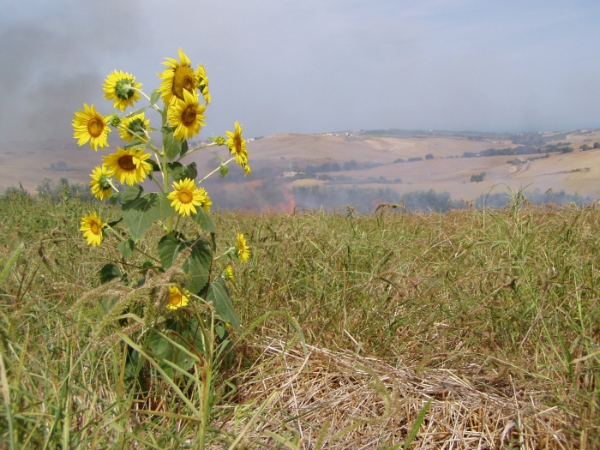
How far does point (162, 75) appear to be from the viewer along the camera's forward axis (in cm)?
166

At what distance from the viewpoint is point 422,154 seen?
19172 millimetres

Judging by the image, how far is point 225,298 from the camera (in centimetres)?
160

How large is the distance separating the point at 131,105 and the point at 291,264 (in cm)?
112

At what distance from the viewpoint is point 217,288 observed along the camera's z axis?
5.27 ft

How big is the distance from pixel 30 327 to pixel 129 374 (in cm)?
47

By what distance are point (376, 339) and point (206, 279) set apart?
0.84m

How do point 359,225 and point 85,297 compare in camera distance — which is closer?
point 85,297

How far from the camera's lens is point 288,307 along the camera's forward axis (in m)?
2.18

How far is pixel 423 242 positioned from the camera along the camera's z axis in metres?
3.30

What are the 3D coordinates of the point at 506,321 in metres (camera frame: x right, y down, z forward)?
(0.87, 0.40, 1.97)

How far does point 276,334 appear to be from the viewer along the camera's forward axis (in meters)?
2.01

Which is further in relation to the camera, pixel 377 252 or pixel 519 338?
pixel 377 252

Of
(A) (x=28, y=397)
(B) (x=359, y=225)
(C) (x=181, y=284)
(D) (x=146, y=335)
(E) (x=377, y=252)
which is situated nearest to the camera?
(A) (x=28, y=397)

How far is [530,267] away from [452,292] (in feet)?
1.38

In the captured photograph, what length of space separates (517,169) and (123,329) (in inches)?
598

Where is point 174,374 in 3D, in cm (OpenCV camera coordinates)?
(-41, 49, 153)

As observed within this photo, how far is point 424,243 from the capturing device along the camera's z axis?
10.6 feet

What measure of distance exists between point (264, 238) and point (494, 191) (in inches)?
134

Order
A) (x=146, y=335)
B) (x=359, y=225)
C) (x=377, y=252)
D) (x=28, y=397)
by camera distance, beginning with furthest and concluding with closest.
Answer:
(x=359, y=225) > (x=377, y=252) > (x=146, y=335) > (x=28, y=397)

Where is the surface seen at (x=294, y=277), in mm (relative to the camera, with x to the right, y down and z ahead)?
(-30, 285, 2557)

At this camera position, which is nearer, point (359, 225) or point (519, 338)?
point (519, 338)

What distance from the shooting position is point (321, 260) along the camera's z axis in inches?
107
